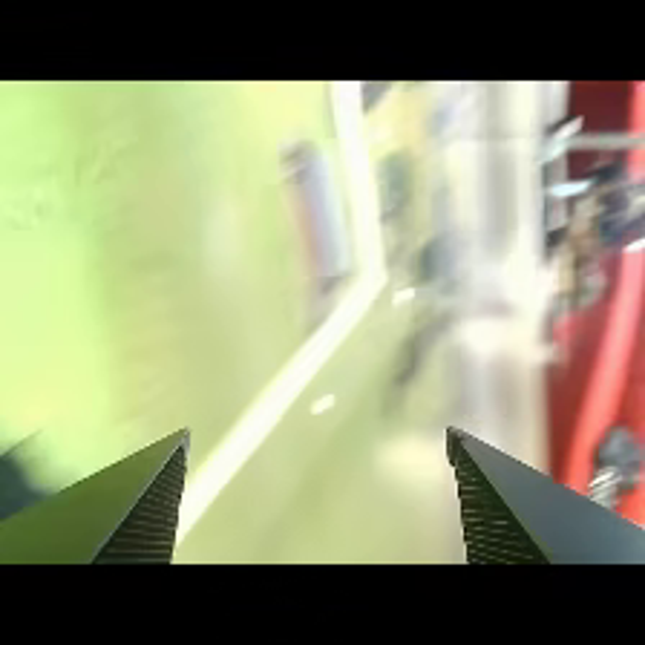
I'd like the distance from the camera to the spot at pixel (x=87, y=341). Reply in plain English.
The camera sees the spot at pixel (x=87, y=341) at a depth of 9.3 inches.
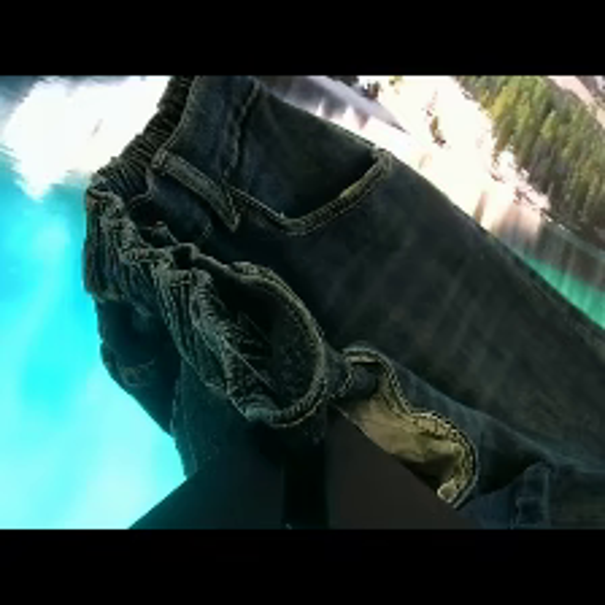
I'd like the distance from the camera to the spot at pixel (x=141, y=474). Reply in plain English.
The camera sees the spot at pixel (x=141, y=474) at a depth of 13.3 inches.
